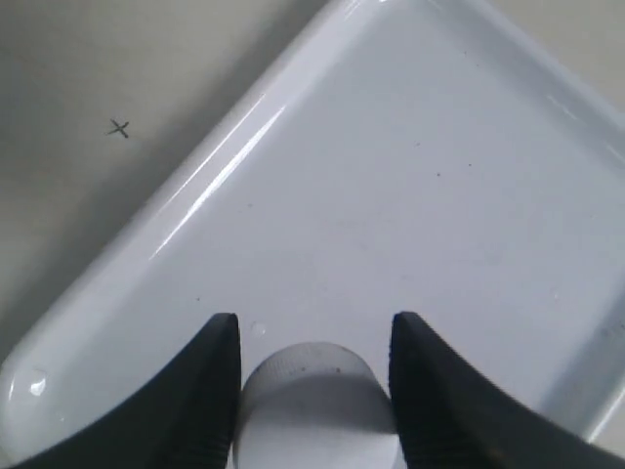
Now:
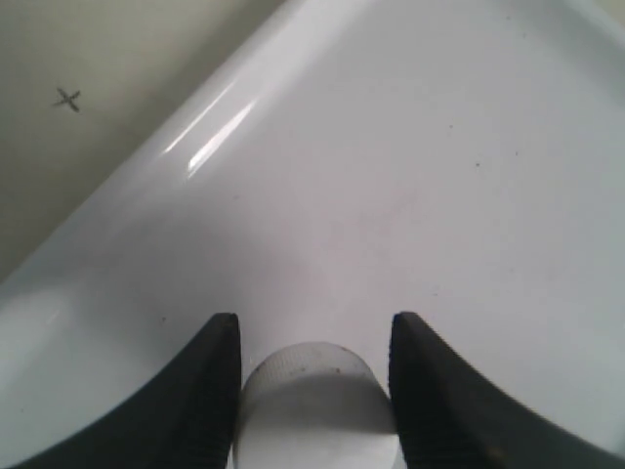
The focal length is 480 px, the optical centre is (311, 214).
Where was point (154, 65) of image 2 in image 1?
[185, 100]
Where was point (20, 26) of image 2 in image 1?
[77, 69]
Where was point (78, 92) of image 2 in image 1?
[128, 122]
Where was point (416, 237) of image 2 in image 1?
[396, 238]
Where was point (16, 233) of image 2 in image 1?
[80, 235]
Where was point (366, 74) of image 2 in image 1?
[357, 104]
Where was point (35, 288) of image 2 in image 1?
[98, 279]
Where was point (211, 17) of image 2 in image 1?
[230, 58]
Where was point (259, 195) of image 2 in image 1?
[270, 205]
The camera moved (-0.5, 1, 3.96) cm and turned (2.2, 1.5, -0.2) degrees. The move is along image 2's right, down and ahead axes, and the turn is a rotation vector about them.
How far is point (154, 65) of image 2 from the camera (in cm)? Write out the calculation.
In image 1: (185, 100)
Lens distortion: small
Corrected for the turn = (185, 100) rotated by (-2.2, -1.5, 0.2) degrees = (173, 118)
Shift in y = 118 - 65 = 53 px
Pixels from centre = 118 - 214 = -96 px
Depth = (focal length * move down - pixels from centre * move ahead) / shift = (480 * 1 - (-96) * 3.96) / 53 = (480 - (-380.16)) / 53 = 860.16 / 53 = 16.2 cm
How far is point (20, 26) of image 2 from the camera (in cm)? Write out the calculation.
In image 1: (77, 69)
Lens distortion: small
Corrected for the turn = (77, 69) rotated by (-2.2, -1.5, 0.2) degrees = (64, 86)
Shift in y = 86 - 26 = 60 px
Pixels from centre = 86 - 214 = -128 px
Depth = (focal length * move down - pixels from centre * move ahead) / shift = (480 * 1 - (-128) * 3.96) / 60 = (480 - (-506.88)) / 60 = 986.88 / 60 = 16.4 cm
